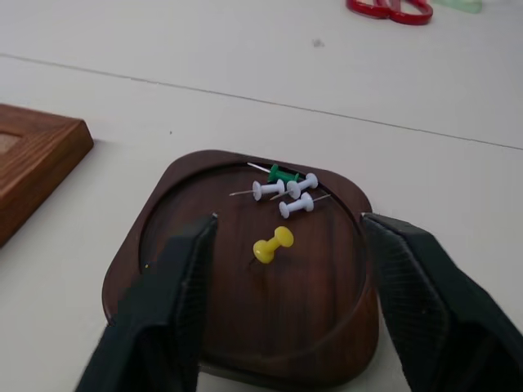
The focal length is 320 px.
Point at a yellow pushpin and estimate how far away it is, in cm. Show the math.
Pixel: (264, 248)
Edges: (255, 258), (289, 231)
Apparent size = √((289 − 255)² + (258 − 231)²) = 43 px
Actual size ≈ 1.9 cm
Distance = focal length × actual size / apparent size = 320 × 1.9 / 43 = 14.1 cm
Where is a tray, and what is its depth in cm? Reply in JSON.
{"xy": [292, 320], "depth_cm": 12.8}
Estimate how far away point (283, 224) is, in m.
0.160
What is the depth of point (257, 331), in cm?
12.3
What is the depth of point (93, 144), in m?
0.199
